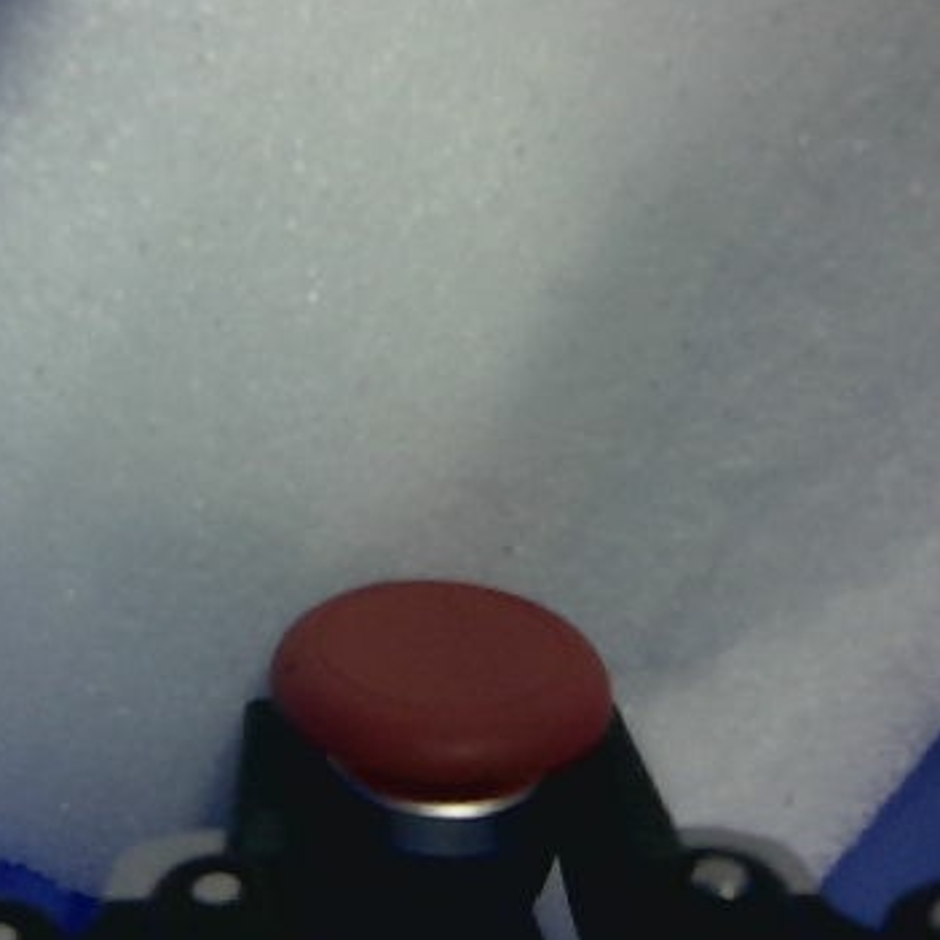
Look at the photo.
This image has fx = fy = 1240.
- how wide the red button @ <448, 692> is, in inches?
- about 1.5 inches
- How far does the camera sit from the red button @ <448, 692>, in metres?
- about 0.141 metres
